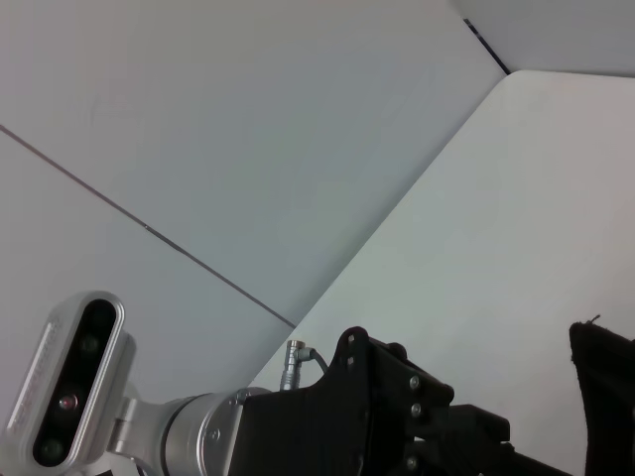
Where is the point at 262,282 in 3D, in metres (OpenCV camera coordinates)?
(-0.075, 0.052, 0.722)

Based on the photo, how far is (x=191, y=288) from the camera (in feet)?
2.261

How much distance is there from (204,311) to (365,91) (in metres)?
0.319

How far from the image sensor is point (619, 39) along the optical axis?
1.830ft

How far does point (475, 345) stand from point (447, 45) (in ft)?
1.288

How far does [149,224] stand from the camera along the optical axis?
650mm

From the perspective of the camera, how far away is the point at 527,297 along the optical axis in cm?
49.4

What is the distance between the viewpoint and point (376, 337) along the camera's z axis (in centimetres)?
59.9

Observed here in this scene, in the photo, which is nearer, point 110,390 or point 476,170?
point 110,390

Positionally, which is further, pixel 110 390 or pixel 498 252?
pixel 498 252

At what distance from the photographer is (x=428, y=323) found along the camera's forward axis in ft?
1.835

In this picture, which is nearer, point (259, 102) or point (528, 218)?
point (528, 218)

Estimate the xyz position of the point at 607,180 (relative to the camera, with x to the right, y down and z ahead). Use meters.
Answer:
(0.238, -0.049, 0.510)

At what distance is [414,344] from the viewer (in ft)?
1.822

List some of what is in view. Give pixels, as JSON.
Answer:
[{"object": "bag", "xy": [607, 397]}]

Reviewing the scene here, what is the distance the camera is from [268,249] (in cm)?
71.3

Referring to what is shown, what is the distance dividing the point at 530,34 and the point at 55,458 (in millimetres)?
615

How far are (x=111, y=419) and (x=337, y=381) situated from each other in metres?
0.135
